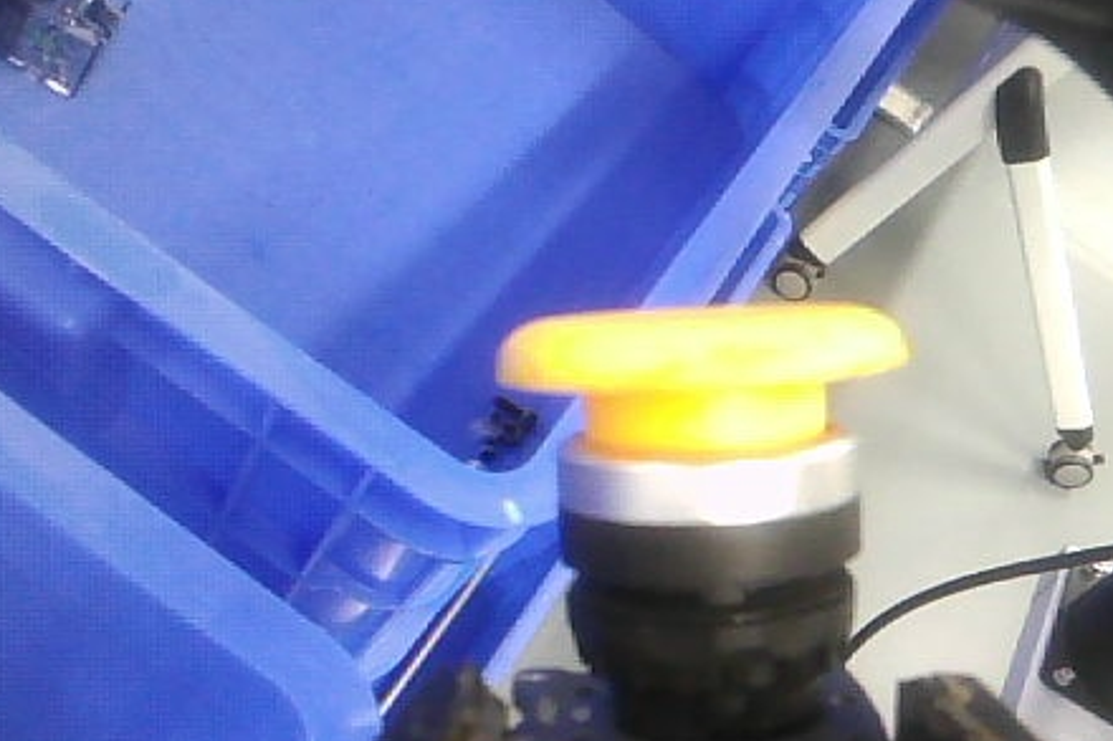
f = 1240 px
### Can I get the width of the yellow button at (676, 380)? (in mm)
Something like 12 millimeters.

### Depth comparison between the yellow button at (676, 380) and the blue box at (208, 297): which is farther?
The blue box is more distant.

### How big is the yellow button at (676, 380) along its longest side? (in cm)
3.0 centimeters or so.

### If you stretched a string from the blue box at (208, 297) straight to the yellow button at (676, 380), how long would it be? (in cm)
My estimate is 21.3 centimeters.

